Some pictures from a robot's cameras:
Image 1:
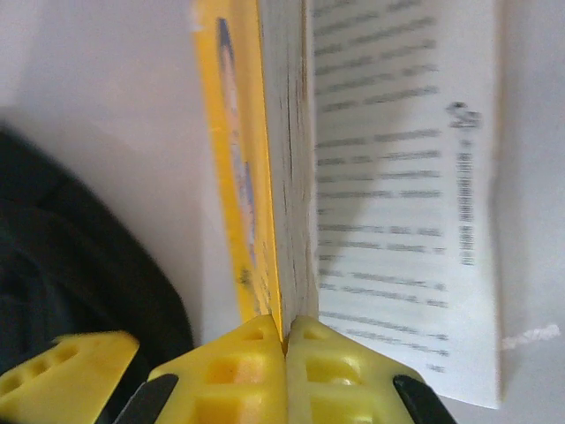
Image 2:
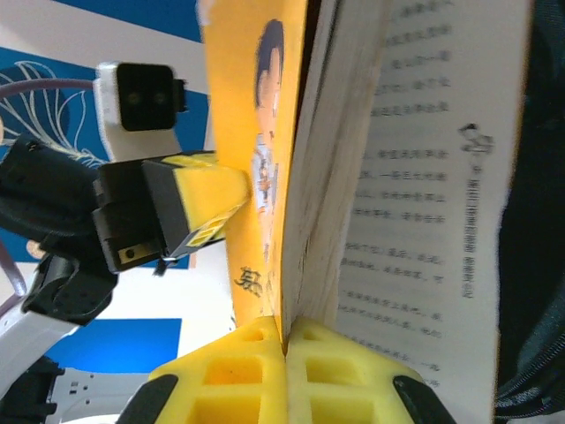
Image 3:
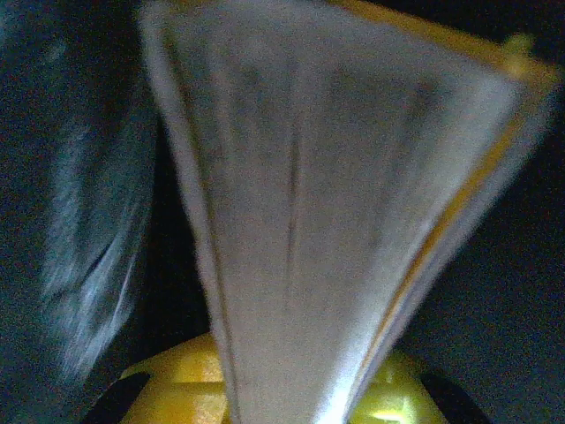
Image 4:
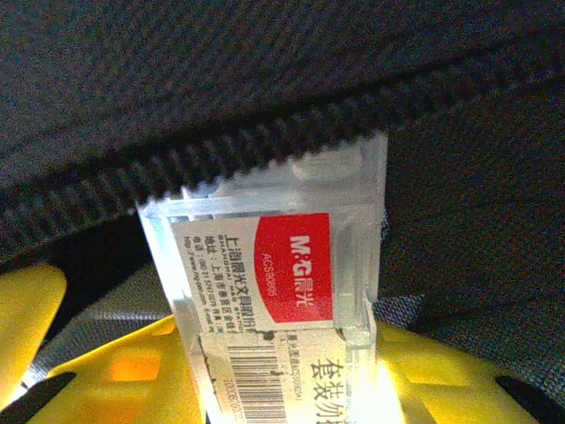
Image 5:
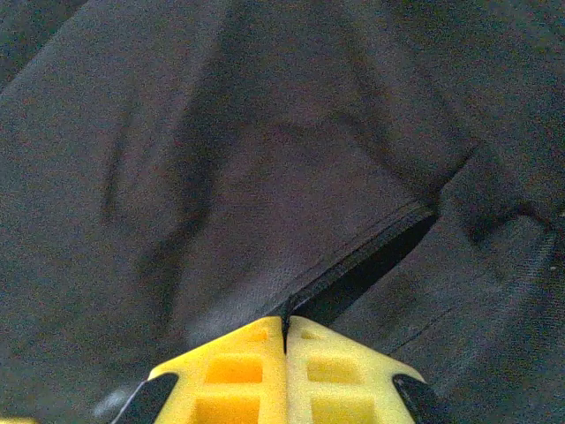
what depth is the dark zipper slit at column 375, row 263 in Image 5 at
Approximately 13.6 cm
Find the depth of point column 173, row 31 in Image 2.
Approximately 73.9 cm
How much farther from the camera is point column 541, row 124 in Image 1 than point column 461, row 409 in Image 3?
7.2 cm
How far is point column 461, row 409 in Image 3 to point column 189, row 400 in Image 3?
Approximately 4.5 cm
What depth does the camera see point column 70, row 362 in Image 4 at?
Approximately 6.7 cm
